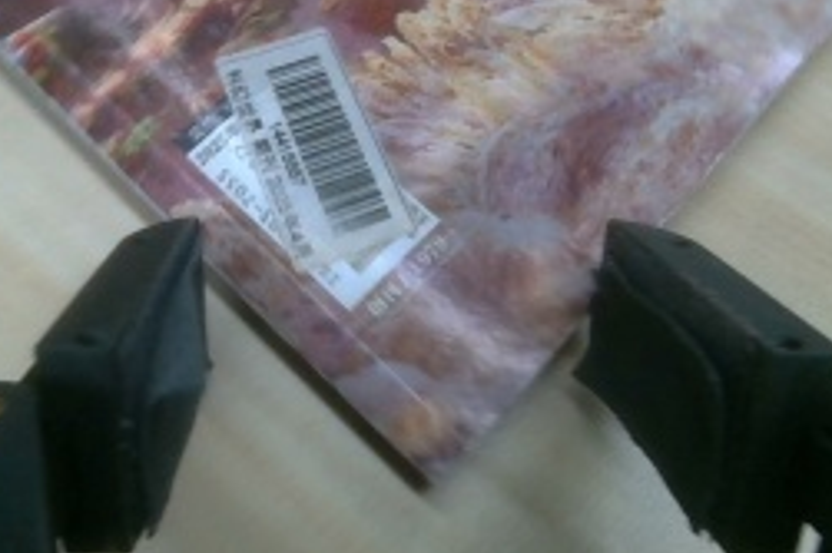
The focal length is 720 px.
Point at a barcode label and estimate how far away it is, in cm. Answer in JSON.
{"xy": [319, 144], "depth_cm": 11.5}
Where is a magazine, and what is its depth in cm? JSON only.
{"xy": [429, 38], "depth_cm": 12.4}
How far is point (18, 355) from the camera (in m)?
0.102
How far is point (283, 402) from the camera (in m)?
0.100
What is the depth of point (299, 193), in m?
0.112
